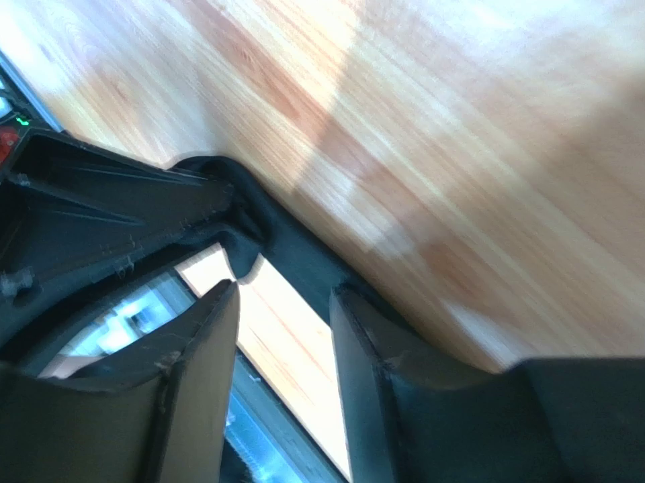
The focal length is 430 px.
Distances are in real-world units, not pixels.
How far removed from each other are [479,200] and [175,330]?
7.3 cm

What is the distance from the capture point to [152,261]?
0.555 ft

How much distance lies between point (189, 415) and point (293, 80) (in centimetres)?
8.7

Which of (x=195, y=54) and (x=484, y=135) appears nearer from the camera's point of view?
(x=484, y=135)

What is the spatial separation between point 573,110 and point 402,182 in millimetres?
43

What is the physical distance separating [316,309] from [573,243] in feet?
0.37

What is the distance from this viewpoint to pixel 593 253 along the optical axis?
8.4 centimetres

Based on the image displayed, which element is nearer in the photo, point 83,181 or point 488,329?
point 488,329

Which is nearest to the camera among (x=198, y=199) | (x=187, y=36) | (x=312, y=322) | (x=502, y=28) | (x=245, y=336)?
(x=502, y=28)

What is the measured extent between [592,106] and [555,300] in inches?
1.70

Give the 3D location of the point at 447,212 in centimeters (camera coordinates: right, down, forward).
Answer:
(2.9, -0.7, 10.4)

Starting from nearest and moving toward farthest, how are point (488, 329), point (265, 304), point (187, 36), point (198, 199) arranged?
point (488, 329), point (187, 36), point (198, 199), point (265, 304)

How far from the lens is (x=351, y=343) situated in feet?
0.32

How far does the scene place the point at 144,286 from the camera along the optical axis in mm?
171

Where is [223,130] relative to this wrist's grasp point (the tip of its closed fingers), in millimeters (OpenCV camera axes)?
(-24, -59, 14)

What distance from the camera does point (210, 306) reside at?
0.11m

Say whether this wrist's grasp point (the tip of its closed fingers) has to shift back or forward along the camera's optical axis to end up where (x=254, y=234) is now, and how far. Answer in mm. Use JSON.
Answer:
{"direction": "forward", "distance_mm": 24}

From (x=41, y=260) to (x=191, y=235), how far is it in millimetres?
54

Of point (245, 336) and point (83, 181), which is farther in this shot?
point (245, 336)

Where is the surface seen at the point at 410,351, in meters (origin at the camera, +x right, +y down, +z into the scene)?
(0.017, 0.022, 0.086)

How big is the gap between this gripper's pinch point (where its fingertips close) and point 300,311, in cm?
6.2

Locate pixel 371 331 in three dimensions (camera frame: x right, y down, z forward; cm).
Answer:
(1.1, 2.0, 9.7)

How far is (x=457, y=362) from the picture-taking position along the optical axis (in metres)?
0.08

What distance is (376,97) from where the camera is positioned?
0.328 ft

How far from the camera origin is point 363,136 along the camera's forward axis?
4.34 inches

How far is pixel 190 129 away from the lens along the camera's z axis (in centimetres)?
18.5

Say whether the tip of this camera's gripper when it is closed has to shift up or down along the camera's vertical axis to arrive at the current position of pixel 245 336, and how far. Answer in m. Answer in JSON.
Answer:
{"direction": "down", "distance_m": 0.054}
